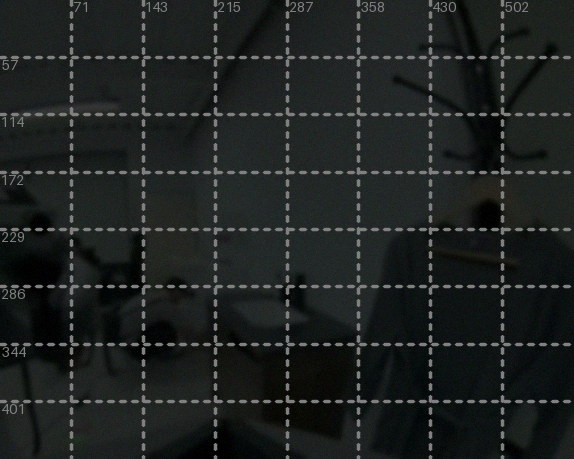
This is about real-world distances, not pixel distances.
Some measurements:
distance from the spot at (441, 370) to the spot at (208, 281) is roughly 194.5 cm
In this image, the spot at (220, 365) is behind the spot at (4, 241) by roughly 105.3 cm.
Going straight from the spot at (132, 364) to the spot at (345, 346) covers 179.5 cm.
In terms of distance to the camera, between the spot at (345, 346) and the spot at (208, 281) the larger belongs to the spot at (208, 281).
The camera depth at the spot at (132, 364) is 162.2 cm.
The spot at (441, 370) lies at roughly 46.3 cm from the camera.
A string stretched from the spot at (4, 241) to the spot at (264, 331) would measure 96.0 cm.
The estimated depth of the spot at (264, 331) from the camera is 96.6 cm.
